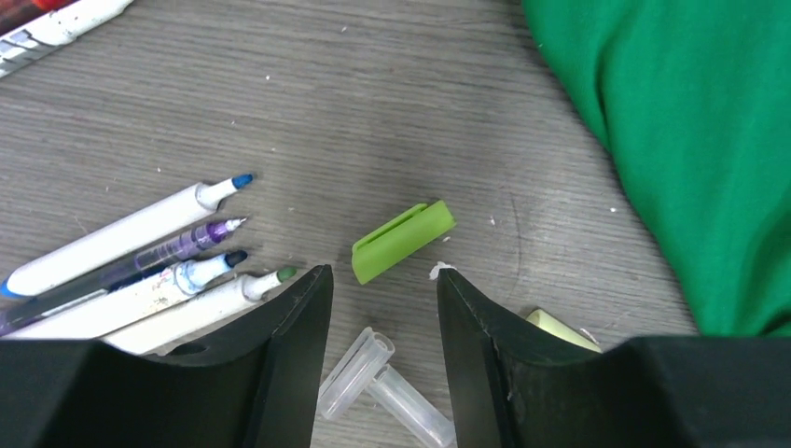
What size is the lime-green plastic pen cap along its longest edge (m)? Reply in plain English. It measures roughly 0.041 metres.
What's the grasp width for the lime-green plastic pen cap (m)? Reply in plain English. 0.015 metres
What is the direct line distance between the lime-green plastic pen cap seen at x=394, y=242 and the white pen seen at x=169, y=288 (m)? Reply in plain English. Somewhere around 0.086 metres.
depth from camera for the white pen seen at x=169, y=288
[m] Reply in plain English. It's about 0.150 metres away.
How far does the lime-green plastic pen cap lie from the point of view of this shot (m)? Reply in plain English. Somewhere near 0.147 metres.
